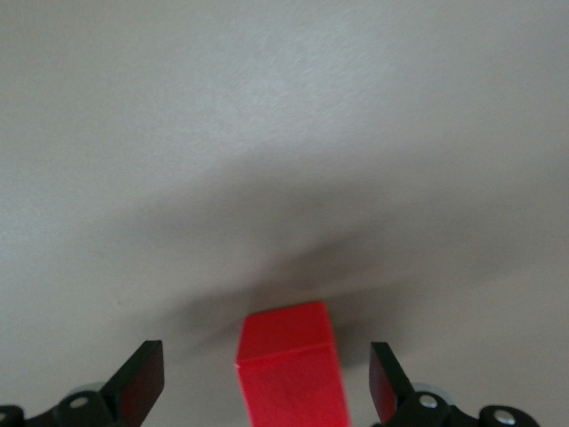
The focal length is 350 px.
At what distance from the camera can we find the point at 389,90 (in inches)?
7.34

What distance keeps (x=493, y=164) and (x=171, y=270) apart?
0.635ft

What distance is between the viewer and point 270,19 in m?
0.179

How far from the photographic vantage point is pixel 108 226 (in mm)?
199

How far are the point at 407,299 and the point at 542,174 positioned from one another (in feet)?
0.344

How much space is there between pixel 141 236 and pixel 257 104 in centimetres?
9.9

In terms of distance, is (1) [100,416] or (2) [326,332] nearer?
(1) [100,416]

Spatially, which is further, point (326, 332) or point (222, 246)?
point (222, 246)

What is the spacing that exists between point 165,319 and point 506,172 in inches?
8.50

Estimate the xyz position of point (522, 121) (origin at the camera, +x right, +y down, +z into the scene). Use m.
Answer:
(0.131, -0.051, 0.190)

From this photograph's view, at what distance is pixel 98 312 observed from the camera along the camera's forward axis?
209 millimetres

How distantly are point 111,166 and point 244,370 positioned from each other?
12.9 centimetres

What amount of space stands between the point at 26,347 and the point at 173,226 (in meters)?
0.120

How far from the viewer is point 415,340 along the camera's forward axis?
215 millimetres

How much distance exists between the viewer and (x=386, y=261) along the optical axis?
205 millimetres

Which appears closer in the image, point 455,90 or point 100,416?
point 100,416

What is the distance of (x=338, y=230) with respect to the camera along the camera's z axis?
201mm

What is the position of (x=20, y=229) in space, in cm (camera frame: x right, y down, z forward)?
(-14.9, 0.9, 19.8)

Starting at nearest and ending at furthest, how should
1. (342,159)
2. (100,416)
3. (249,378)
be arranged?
(100,416) → (249,378) → (342,159)

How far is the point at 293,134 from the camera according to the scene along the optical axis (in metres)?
0.190

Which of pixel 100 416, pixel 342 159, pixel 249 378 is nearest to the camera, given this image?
pixel 100 416

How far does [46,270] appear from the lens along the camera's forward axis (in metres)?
0.203

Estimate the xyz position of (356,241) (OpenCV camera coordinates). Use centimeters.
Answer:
(4.2, 1.6, 20.2)
